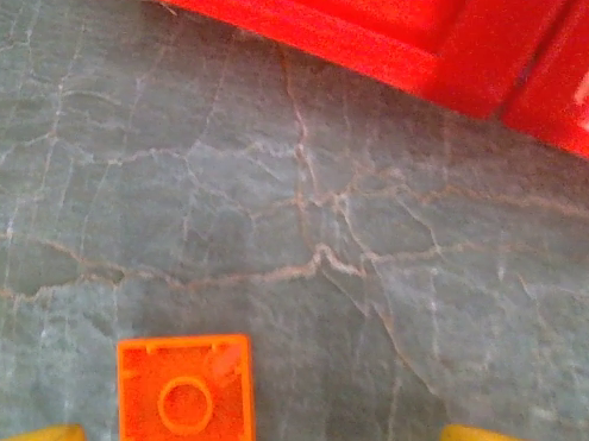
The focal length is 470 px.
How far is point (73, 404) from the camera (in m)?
0.127
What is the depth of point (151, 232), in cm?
12.9
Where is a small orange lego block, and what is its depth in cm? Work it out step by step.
Location: (186, 386)
Edge pixels: (119, 408), (252, 404)
Apparent size = √((252 − 119)² + (408 − 404)²) = 133 px
Real size ≈ 3.2 cm
Distance = focal length × real size / apparent size = 470 × 3.2 / 133 = 11.3 cm
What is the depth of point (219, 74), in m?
0.130
